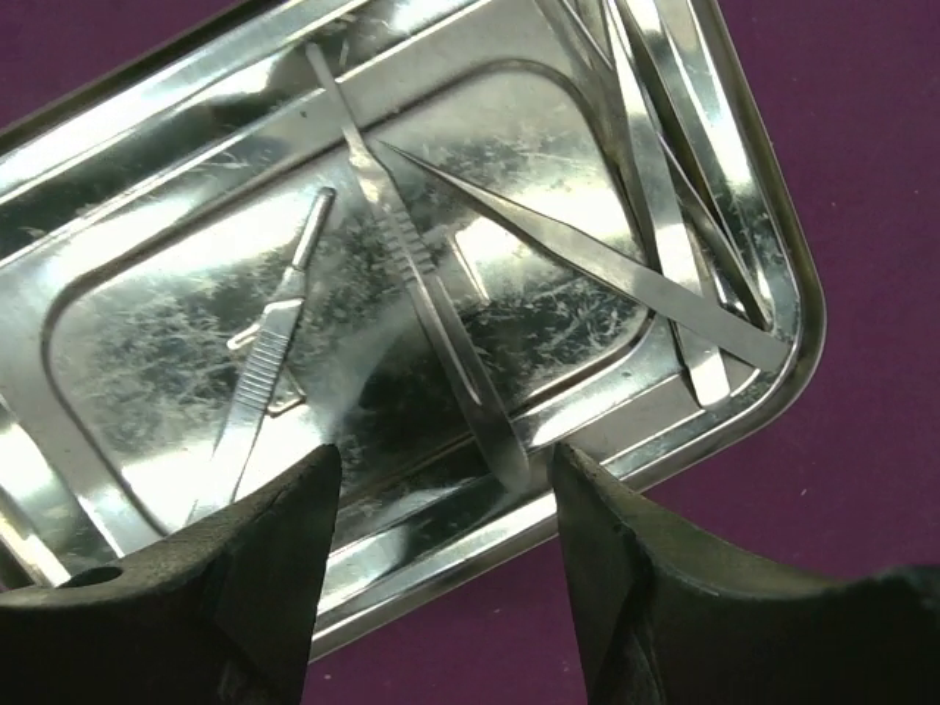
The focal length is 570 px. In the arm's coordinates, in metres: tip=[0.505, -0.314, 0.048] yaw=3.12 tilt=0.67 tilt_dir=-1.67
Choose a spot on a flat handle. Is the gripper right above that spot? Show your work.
Flat handle: pixel (272, 360)
Going straight down, the gripper lands at: (445, 425)
Offset right in the picture ≈ -0.050 m
Offset up in the picture ≈ 0.020 m
Picture right, in the arm's axes = (cos(yaw), sin(yaw)) = (cos(3.12), sin(3.12)) = (-1.000, 0.022)
Picture up, in the arm's axes = (-sin(yaw), cos(yaw)) = (-0.022, -1.000)
Move = offset right × picture right + offset up × picture up = -0.050 × (-1.000, 0.022) + 0.020 × (-0.022, -1.000) = (0.050, -0.021) m
Goal = tip + move = (0.505, -0.314) + (0.050, -0.021) = (0.555, -0.335) m
Distance to move = √(0.050² + (-0.021)²) = 0.054 m
Lined up (within 0.02 m)? 0.054 ≥ 0.02, so no
